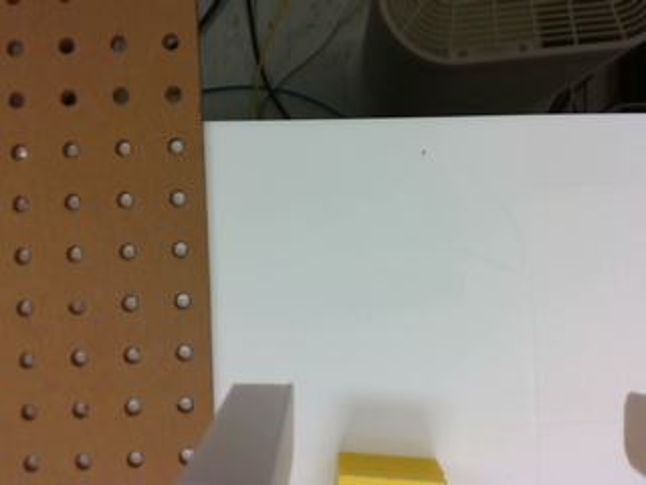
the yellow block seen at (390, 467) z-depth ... 29.0 centimetres
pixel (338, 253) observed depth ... 30.7 centimetres
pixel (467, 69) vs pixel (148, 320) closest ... Pixel (148, 320)
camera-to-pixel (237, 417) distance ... 11.8 centimetres
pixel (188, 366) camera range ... 30.4 centimetres
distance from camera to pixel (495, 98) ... 91.8 centimetres
